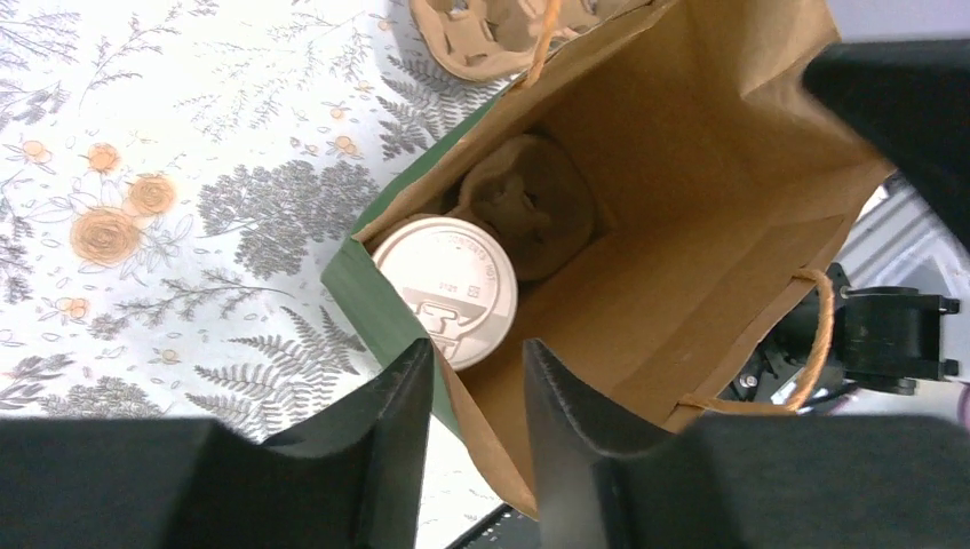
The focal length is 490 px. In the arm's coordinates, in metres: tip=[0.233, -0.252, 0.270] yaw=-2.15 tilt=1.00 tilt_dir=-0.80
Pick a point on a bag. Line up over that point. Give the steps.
Bag: pixel (732, 177)
Going straight down, the gripper lands at: (378, 331)
Gap right in the image ≈ 0.172 m
Gap up in the image ≈ 0.088 m
Image right, in the arm's axes = (cos(yaw), sin(yaw)) = (cos(-2.15), sin(-2.15)) = (-0.547, -0.837)
Image up, in the arm's axes = (-sin(yaw), cos(yaw)) = (0.837, -0.547)
Move = gap right × image right + gap up × image up = 0.172 × (-0.547, -0.837) + 0.088 × (0.837, -0.547) = (-0.020, -0.192) m
Goal = tip + move = (0.233, -0.252) + (-0.020, -0.192) = (0.213, -0.444) m
Length of the move = √((-0.020)² + (-0.192)²) = 0.193 m
Lined up already (within 0.02 m)? 0.193 ≥ 0.02, so no
